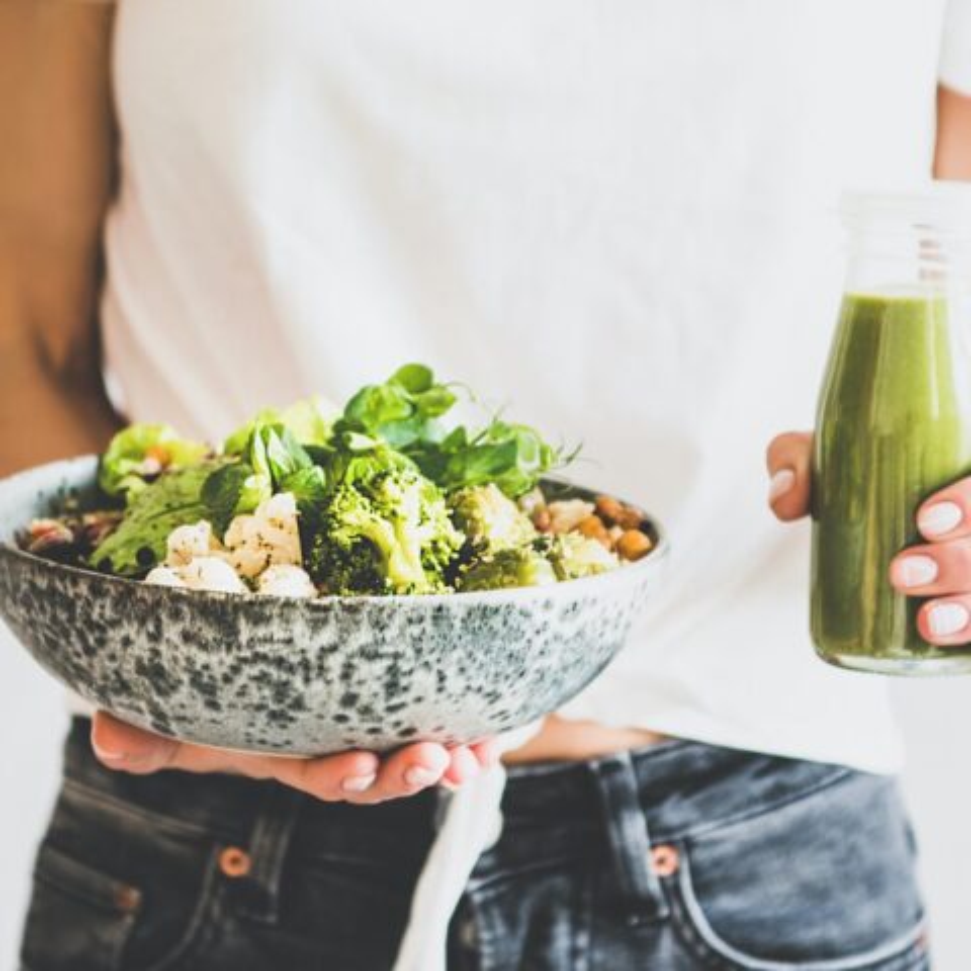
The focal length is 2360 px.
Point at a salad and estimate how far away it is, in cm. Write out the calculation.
Pixel: (344, 504)
Edge pixels: (29, 528), (636, 510)
Size in the image = sqrt((636 - 29)^2 + (528 - 510)^2) = 607 px
Actual size: about 20.1 cm
Distance = focal length * actual size / size in the image = 2360 * 20.1 / 607 = 78.1 cm
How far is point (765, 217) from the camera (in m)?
0.937
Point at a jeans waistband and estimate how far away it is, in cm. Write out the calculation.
Pixel: (526, 804)
Edge pixels: (77, 785), (848, 773)
Size in the image = sqrt((848 - 77)^2 + (785 - 773)^2) = 771 px
Actual size: about 31.1 cm
Distance = focal length * actual size / size in the image = 2360 * 31.1 / 771 = 95.2 cm
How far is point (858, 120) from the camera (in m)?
0.934
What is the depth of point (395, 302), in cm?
96.9
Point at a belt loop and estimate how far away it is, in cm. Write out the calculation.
Pixel: (628, 838)
Edge pixels: (609, 757), (648, 921)
Size in the image = sqrt((648 - 609)^2 + (921 - 757)^2) = 169 px
Actual size: about 6.7 cm
Distance = focal length * actual size / size in the image = 2360 * 6.7 / 169 = 93.6 cm
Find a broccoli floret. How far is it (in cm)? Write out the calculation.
Pixel: (383, 528)
Edge pixels: (367, 452), (397, 591)
Size in the image = sqrt((397 - 367)^2 + (591 - 452)^2) = 142 px
Actual size: about 4.6 cm
Distance = focal length * actual size / size in the image = 2360 * 4.6 / 142 = 76.5 cm
